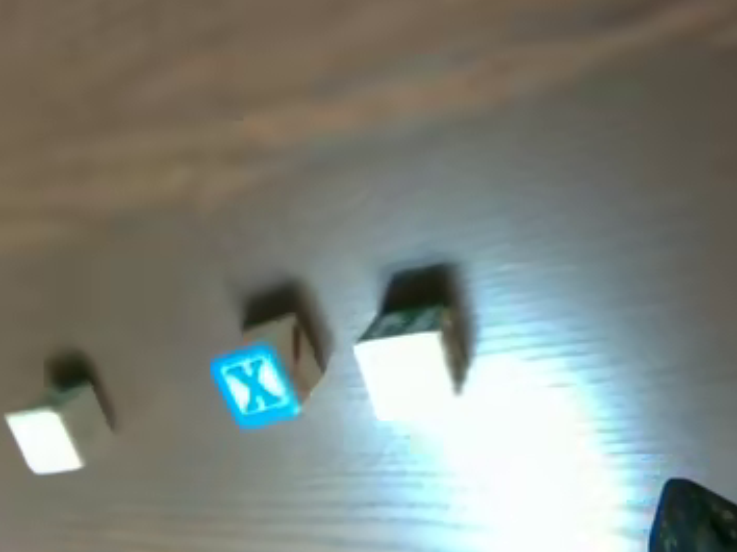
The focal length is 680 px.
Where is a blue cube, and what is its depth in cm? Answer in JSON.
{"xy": [257, 388], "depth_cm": 26.2}
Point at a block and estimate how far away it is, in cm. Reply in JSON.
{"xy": [63, 430], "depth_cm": 31.5}
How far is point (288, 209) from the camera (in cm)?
26.7
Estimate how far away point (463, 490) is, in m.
0.28
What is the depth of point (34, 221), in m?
0.32
